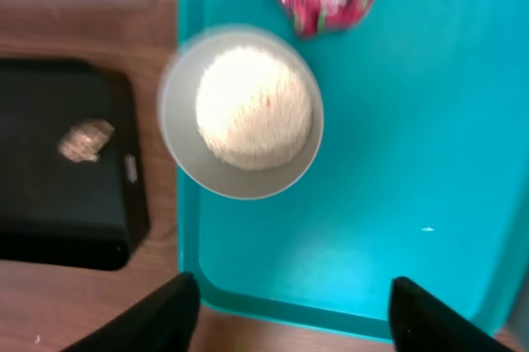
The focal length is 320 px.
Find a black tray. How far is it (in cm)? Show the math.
Position in the image: (49, 196)
Opposite edges: (64, 60), (64, 265)
Size in the image = 265 - 60 = 205 px
True size ≈ 18.9 cm
Distance from the camera = focal length · true size / size in the image = 320 · 18.9 / 205 = 29.5 cm
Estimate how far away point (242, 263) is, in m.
0.313
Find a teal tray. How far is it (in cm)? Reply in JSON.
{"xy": [421, 147], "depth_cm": 25.3}
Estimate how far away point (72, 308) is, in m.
0.371
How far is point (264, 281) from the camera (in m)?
0.315
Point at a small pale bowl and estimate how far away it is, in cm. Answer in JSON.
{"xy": [240, 112], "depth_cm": 25.5}
